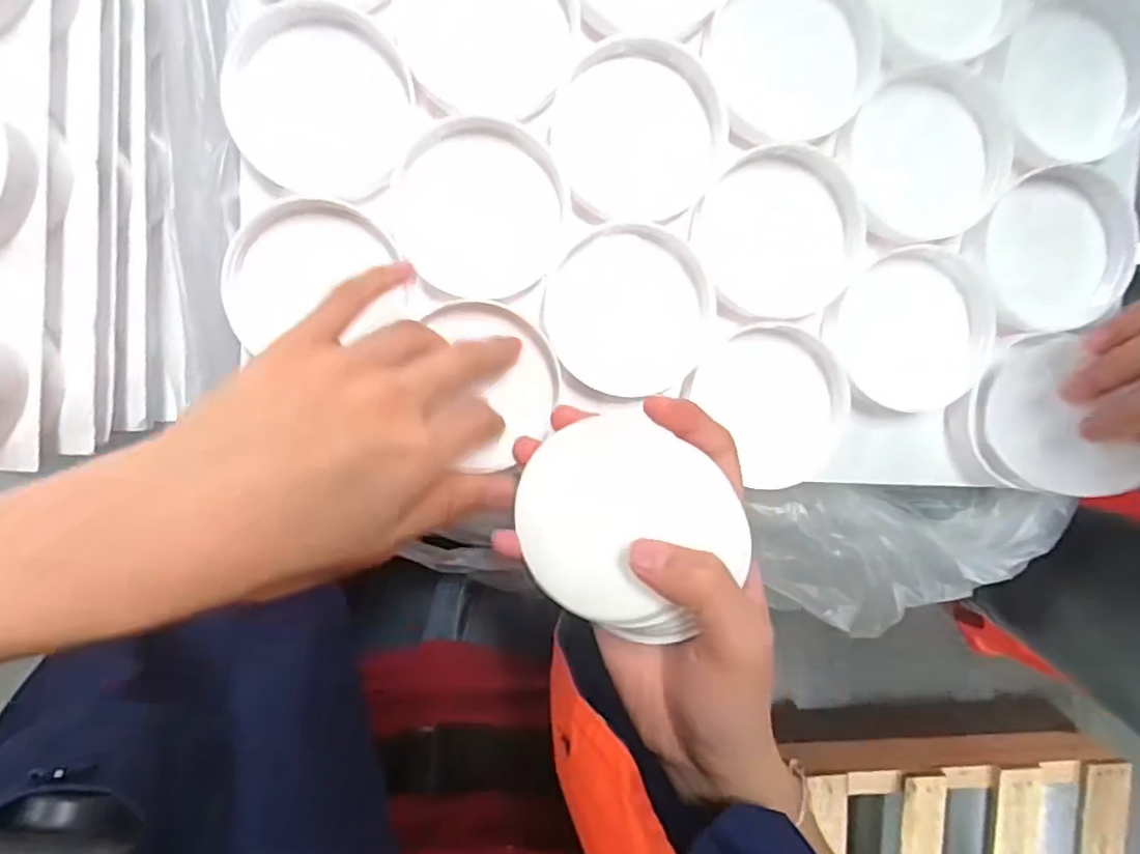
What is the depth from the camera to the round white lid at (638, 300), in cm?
31.6
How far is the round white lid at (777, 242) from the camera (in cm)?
32.1
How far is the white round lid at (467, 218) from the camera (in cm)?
30.7
